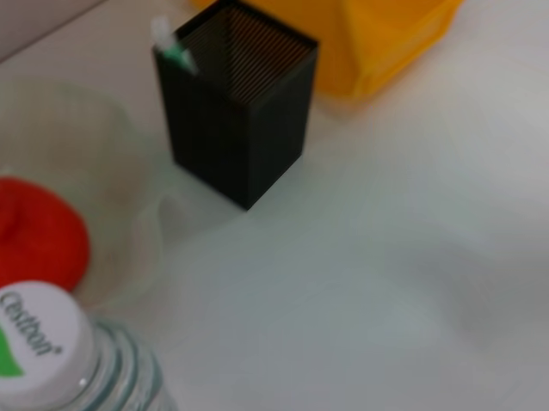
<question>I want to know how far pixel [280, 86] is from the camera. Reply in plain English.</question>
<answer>Approximately 0.295 metres.</answer>
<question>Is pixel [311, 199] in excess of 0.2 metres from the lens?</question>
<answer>yes</answer>
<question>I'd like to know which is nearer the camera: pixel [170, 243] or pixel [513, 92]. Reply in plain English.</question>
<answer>Should be pixel [170, 243].</answer>
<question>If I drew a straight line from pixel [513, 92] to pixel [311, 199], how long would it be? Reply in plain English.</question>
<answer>Straight line: 0.211 metres.</answer>
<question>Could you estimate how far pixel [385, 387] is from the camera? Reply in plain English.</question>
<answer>Looks like 0.303 metres.</answer>
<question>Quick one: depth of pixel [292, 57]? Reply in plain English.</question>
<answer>Maybe 0.325 metres.</answer>
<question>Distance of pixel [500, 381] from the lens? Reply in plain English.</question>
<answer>Depth: 0.311 metres.</answer>
